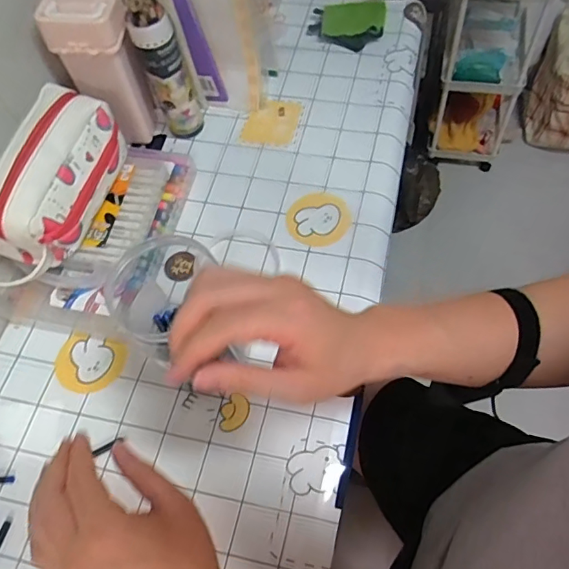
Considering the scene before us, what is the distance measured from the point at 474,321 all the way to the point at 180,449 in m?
0.315

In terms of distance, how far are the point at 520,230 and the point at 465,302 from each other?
137.4 cm

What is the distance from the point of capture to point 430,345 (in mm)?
365

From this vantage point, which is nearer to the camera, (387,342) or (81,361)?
(387,342)

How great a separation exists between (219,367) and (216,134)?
48.8 centimetres

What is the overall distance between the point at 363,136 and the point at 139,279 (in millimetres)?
355

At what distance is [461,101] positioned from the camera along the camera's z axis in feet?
5.316

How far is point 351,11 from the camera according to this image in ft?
2.613

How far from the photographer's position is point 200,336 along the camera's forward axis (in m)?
0.307

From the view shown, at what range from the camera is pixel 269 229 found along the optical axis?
625 mm

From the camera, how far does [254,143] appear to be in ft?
2.327

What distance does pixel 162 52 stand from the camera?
0.612 metres

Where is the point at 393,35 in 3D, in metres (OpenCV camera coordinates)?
(0.168, -0.374, 0.795)

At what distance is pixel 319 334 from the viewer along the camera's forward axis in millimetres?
314

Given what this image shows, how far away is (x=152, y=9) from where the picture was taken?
1.945 feet

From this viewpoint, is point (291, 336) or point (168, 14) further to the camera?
point (168, 14)

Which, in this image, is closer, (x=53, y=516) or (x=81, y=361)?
(x=53, y=516)

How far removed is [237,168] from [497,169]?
1233 millimetres

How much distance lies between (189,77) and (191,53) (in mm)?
30

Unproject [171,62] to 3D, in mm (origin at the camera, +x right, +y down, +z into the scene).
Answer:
(-132, -260, 630)

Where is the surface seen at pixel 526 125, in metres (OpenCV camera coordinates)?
(0.817, -0.530, 1.697)

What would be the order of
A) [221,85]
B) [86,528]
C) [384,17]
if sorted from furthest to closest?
[384,17] > [221,85] > [86,528]

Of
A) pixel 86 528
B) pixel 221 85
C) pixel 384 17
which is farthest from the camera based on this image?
pixel 384 17
